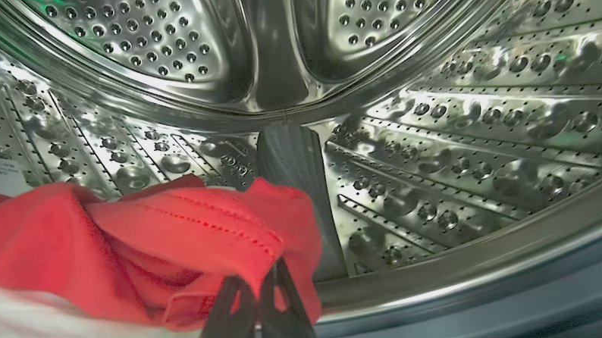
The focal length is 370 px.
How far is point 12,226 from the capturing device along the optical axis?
0.114 meters

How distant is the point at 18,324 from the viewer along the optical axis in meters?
0.109

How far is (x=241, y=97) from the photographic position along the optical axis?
37.8 centimetres

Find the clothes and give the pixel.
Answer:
(86, 265)

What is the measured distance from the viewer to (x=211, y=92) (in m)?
0.368

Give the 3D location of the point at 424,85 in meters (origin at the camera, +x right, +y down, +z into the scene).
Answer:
(0.108, -0.073, 0.344)

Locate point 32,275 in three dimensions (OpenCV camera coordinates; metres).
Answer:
(-0.091, 0.036, 0.115)

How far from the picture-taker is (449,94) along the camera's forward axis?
32.4 centimetres

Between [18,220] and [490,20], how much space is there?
1.153ft

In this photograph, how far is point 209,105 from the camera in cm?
37.0

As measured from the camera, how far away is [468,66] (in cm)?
32.3

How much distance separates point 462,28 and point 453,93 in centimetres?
6.1

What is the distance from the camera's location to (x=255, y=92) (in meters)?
0.377
